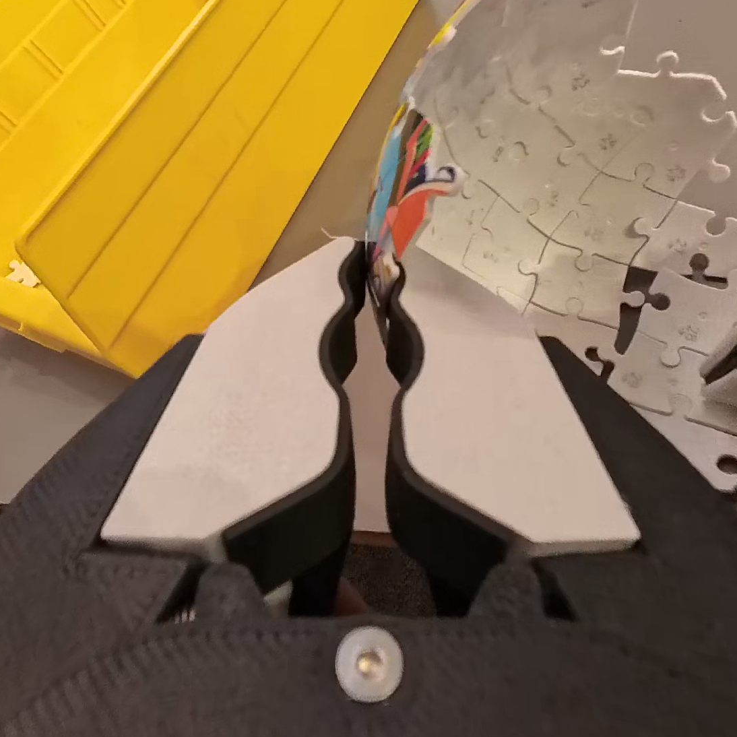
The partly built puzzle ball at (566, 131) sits 15.6 centimetres from the camera.
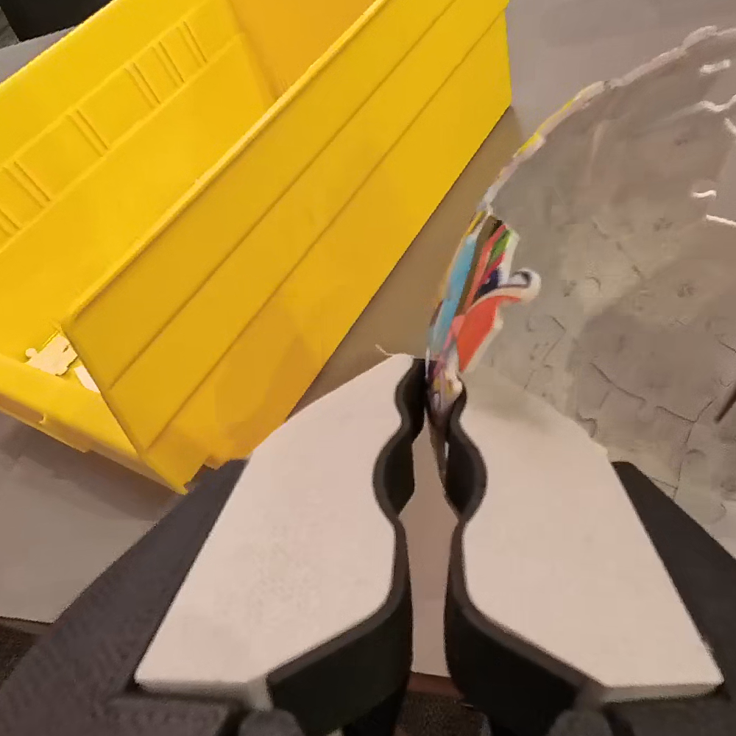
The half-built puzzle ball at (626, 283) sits 16.8 centimetres from the camera.
